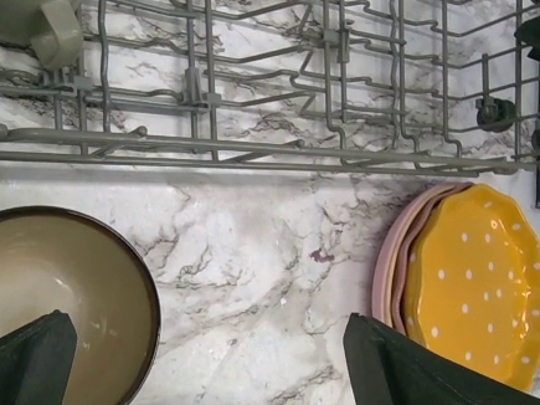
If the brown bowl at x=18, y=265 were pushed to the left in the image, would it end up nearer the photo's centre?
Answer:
no
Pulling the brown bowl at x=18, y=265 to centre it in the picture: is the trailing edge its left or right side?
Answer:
left
